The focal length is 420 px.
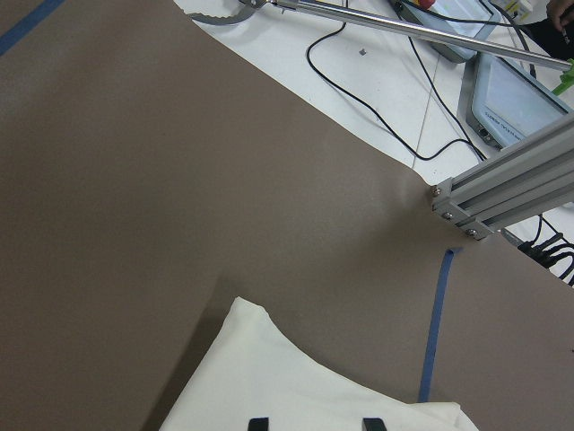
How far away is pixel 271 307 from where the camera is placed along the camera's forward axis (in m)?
0.303

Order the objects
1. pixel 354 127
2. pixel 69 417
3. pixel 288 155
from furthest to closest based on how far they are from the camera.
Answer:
pixel 354 127 → pixel 288 155 → pixel 69 417

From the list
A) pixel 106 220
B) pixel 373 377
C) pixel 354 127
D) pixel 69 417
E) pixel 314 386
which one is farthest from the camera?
pixel 354 127

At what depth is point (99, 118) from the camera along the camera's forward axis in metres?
0.296

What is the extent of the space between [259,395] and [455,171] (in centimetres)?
48.7

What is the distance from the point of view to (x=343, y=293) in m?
0.336

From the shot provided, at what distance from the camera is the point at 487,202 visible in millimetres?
380

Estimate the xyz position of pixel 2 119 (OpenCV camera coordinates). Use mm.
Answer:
(-183, -63, 266)

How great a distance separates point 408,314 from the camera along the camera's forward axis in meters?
0.358

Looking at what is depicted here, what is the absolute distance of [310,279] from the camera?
326 mm

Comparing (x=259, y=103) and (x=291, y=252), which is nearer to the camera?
(x=291, y=252)

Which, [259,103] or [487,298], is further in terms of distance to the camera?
[487,298]

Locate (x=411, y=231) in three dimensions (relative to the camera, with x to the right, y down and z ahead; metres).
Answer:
(0.117, 0.013, 0.395)

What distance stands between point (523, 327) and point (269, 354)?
281 mm

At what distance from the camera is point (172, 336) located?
26.6 cm

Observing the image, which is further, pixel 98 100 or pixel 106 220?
pixel 98 100

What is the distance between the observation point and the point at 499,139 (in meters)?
0.675

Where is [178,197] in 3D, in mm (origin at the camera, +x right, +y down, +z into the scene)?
(-78, -14, 301)

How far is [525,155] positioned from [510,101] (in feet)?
1.559

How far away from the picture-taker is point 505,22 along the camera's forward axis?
85.9 cm

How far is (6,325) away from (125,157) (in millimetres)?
128

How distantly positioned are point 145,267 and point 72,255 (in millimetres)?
44

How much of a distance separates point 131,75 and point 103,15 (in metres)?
0.057
